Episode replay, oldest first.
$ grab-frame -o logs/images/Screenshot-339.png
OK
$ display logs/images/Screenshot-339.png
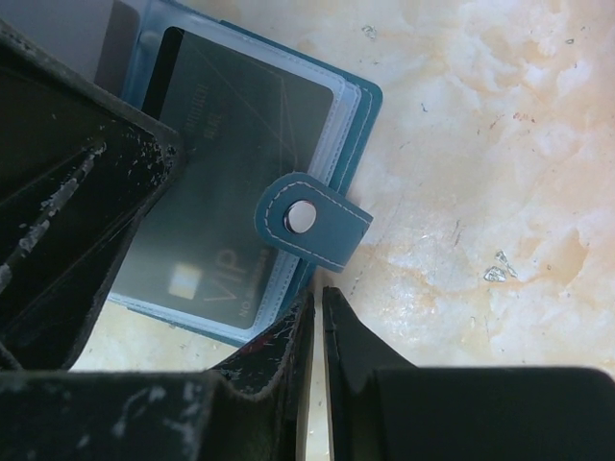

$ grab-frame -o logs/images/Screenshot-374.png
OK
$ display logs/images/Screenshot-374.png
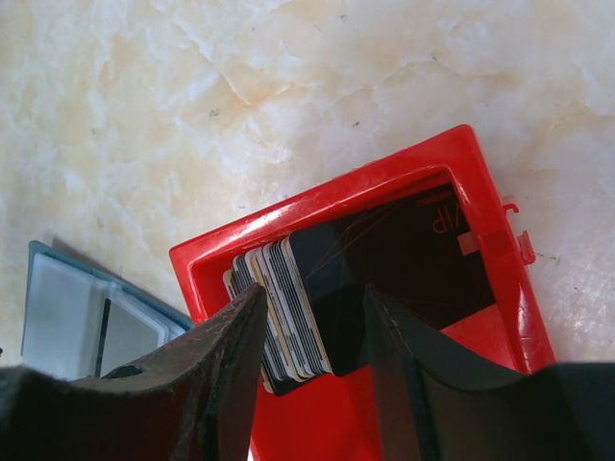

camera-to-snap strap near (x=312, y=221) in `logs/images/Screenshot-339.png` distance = 128 millimeters
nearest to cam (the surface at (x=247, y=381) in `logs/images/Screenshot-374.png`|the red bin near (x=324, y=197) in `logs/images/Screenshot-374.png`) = the surface at (x=247, y=381) in `logs/images/Screenshot-374.png`
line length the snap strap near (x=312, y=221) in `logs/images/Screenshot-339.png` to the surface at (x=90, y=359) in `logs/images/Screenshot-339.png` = 102 millimeters
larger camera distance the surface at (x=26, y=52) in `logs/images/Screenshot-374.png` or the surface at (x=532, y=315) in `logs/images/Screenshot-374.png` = the surface at (x=26, y=52) in `logs/images/Screenshot-374.png`
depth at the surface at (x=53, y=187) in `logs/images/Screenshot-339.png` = 77 millimeters
